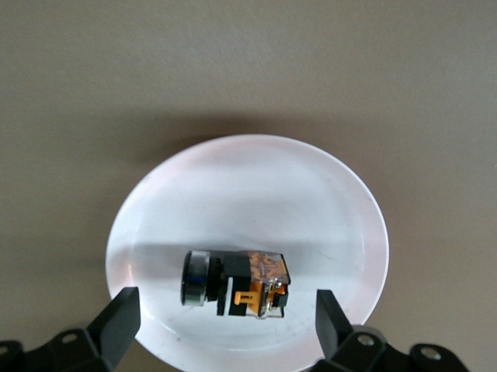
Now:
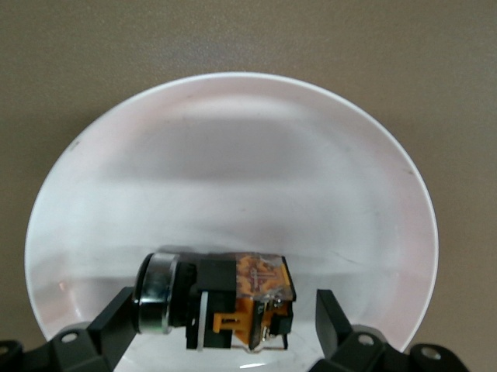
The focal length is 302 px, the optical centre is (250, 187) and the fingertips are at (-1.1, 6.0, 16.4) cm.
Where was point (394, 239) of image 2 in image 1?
[360, 244]
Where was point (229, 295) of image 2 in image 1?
[246, 279]
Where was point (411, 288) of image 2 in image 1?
[372, 277]
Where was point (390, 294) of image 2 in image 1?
[358, 281]
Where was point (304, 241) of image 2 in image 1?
[296, 242]
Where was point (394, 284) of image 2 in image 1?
[360, 274]
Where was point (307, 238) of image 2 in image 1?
[298, 240]
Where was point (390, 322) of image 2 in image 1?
[357, 300]
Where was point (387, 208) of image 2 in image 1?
[355, 222]
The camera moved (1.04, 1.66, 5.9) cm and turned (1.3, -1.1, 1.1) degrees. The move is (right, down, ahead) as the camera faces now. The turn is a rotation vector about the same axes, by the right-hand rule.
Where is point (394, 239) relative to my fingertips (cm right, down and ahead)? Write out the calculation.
Match in image 1: (360, 244)
Lens distortion: small
Without the rotation = (360, 244) rotated by (-1.3, 1.1, -1.1) degrees = (368, 249)
Shift in x = 368 − 394 = -26 px
Pixels from centre = 368 − 250 = 118 px
Depth = (focal length × move right − pixels from centre × move ahead) / shift = (302 × 1.04 − 118 × 5.9) / (-26) = (314.08 − 696.2) / (-26) = -382.12 / (-26) = 14.7 cm
Right of the camera = (x − centre x) × depth / focal length = (394 − 250) × 14.7 / 302 = 7.0 cm
Down from the camera = (y − centre y) × depth / focal length = (239 − 187) × 14.7 / 302 = 2.5 cm
From the fingertips = (right, down, depth) − fingertips = (7.0, 2.5, 14.7) − (-1.1, 6.0, 16.4) = (8.1, -3.5, -1.7) cm
Between the fingers? no
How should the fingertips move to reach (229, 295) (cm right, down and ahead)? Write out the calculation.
Match in image 1: (246, 279)
Lens distortion: small
Without the rotation = (246, 279) rotated by (-1.3, 1.1, -1.1) degrees = (254, 287)
Shift in x = 254 − 229 = 25 px
Pixels from centre = 254 − 250 = 4 px
Depth = (focal length × move right − pixels from centre × move ahead) / shift = (302 × 1.04 − 4 × 5.9) / 25 = (314.08 − 23.6) / 25 = 290.48 / 25 = 11.6 cm
Right of the camera = (x − centre x) × depth / focal length = (229 − 250) × 11.6 / 302 = -0.8 cm
Down from the camera = (y − centre y) × depth / focal length = (295 − 187) × 11.6 / 302 = 4.1 cm
From the fingertips = (right, down, depth) − fingertips = (-0.8, 4.1, 11.6) − (-1.1, 6.0, 16.4) = (0.3, -1.9, -4.8) cm
Between the fingers? no
